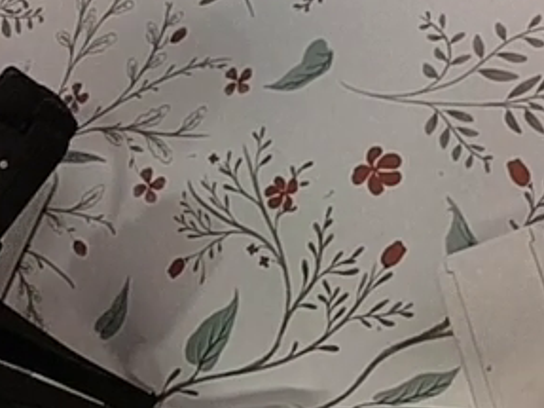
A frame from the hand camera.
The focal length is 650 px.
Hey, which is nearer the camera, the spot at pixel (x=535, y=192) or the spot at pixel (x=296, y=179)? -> the spot at pixel (x=535, y=192)
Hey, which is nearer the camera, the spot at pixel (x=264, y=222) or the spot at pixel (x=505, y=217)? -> the spot at pixel (x=505, y=217)
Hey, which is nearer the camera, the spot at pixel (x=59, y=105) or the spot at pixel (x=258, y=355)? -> the spot at pixel (x=59, y=105)
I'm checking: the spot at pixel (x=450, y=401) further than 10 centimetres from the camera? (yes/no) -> yes
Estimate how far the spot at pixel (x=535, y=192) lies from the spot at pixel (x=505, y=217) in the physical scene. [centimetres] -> 1.3 centimetres
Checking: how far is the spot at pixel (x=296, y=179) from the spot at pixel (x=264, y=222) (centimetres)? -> 1.9 centimetres
